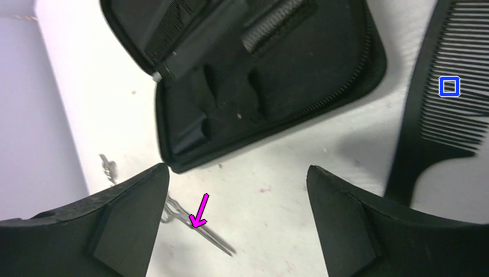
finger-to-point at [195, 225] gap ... 18.4 centimeters.
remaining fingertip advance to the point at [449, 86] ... 1.2 centimeters.
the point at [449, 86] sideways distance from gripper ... Right: 10.2 centimeters.
